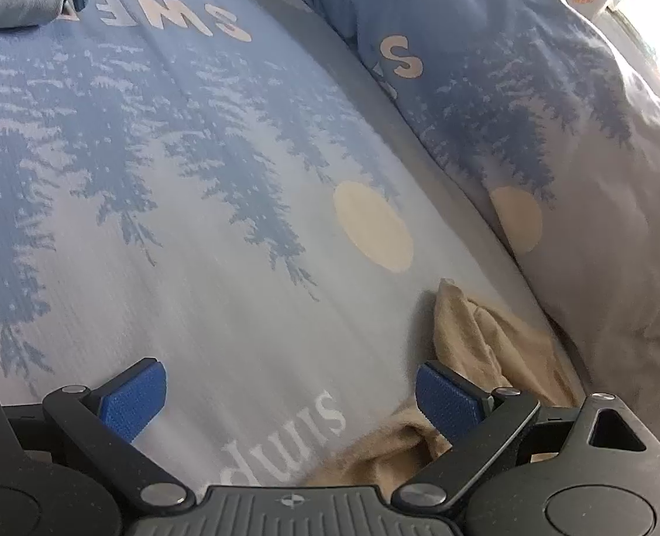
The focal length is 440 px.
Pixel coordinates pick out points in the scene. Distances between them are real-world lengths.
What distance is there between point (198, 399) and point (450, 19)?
0.480 metres

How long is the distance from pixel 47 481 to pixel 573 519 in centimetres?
8.3

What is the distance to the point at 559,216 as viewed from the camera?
0.431 metres

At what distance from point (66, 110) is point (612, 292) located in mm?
529

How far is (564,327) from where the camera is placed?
45.9cm

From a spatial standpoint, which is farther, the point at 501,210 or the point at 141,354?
the point at 501,210

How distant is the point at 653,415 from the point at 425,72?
54.4cm

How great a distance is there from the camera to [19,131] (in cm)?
14.8

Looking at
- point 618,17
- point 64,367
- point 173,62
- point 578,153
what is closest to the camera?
point 64,367

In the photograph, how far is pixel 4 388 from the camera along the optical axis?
10.2cm

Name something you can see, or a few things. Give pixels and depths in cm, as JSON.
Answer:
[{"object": "printed bedsheet", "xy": [139, 189], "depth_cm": 18.3}, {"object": "rolled duvet", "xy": [543, 98], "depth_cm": 41.7}, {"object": "tan garment", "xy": [474, 330], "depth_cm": 28.8}]

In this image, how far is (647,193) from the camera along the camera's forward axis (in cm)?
41.1

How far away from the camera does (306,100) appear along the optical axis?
1.166ft

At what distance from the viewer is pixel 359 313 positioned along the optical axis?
24.6 cm

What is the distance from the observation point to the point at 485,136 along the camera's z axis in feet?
1.488

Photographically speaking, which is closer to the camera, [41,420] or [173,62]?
[41,420]

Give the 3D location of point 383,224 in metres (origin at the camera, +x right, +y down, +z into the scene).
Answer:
(0.040, -0.032, 0.324)

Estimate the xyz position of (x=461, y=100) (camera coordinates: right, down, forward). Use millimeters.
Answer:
(152, -188, 453)
